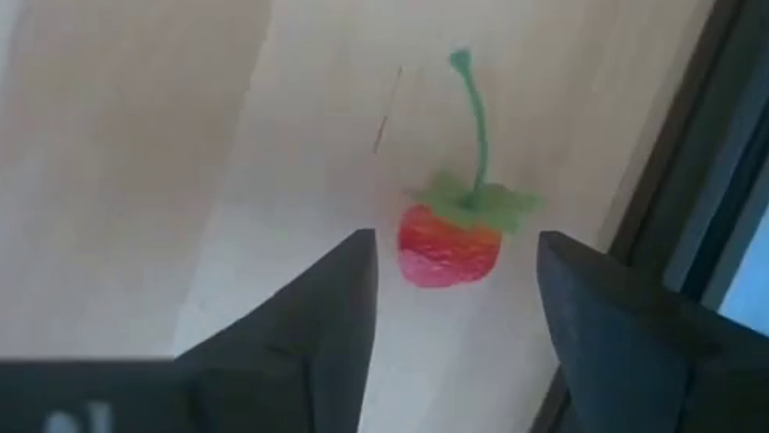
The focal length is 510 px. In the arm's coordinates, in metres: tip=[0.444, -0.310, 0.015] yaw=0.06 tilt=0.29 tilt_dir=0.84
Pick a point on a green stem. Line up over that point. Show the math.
Green stem: pixel (481, 135)
Spot straight below the gripper: (431, 240)
Gap right in the picture ≈ 0.014 m
Gap up in the picture ≈ 0.025 m
Picture right, in the arm's axes = (cos(yaw), sin(yaw)) = (cos(0.06), sin(0.06)) = (0.998, 0.060)
Picture up, in the arm's axes = (-sin(yaw), cos(yaw)) = (-0.060, 0.998)
Move = gap right · picture right + gap up · picture up = 0.014 · (0.998, 0.060) + 0.025 · (-0.060, 0.998) = (0.012, 0.026) m
New position = tip + move = (0.444, -0.310) + (0.012, 0.026) = (0.456, -0.284) m
Distance to move = √(0.012² + 0.026²) = 0.029 m
Already lined up (within 0.02 m)? 0.029 ≥ 0.02, so no
